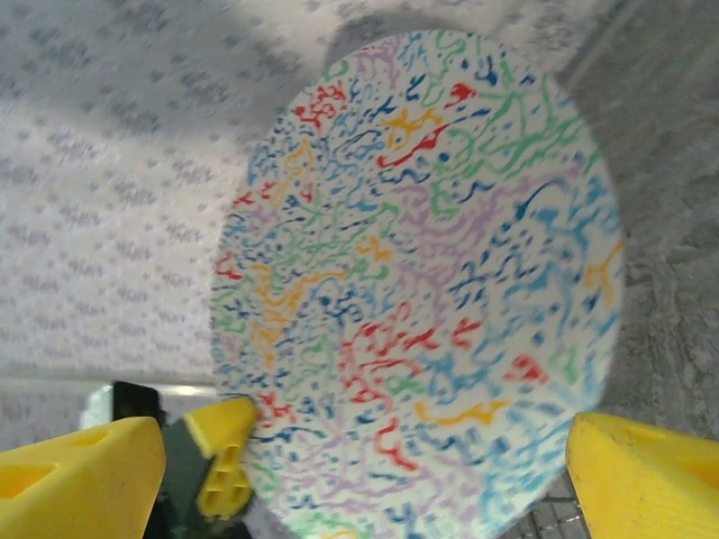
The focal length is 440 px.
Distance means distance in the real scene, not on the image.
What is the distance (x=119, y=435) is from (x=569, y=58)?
1.798 feet

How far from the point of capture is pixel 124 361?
35.19 inches

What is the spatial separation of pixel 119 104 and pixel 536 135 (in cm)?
45.5

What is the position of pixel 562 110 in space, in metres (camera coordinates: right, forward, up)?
(0.071, 0.155, 0.057)

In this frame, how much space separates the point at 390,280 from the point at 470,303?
0.043 metres

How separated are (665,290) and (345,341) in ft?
0.905

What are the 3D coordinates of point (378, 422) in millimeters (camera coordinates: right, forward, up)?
(8, 194, -68)

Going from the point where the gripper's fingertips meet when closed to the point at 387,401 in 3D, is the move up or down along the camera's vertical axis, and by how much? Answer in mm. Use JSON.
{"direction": "down", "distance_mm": 22}

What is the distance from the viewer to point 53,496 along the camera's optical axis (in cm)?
6.3

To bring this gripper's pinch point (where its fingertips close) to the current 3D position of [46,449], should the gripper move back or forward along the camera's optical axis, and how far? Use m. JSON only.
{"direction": "back", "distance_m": 0.018}

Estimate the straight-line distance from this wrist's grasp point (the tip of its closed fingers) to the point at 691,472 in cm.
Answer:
5.7

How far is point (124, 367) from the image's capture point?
3.003 ft

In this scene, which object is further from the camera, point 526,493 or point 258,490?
point 258,490

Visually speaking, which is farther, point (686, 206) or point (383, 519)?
point (686, 206)

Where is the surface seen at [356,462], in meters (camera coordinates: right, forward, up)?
(-0.002, 0.200, -0.088)

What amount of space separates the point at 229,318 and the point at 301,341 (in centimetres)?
7.7

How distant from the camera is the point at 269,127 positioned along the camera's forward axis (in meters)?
0.505

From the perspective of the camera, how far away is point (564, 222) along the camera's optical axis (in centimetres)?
14.7

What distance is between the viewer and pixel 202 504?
235 mm

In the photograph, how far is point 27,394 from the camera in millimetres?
856

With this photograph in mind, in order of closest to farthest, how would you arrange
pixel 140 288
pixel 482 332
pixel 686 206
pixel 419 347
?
pixel 482 332 → pixel 419 347 → pixel 686 206 → pixel 140 288

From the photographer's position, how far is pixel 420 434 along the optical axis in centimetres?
17.7

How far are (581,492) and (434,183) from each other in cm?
13.1

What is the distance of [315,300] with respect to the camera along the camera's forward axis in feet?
0.778

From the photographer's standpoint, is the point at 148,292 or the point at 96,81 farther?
the point at 148,292

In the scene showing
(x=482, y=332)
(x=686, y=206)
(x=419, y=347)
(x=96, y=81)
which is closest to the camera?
(x=482, y=332)

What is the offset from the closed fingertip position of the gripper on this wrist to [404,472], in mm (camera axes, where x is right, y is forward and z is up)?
(17, 87, -48)
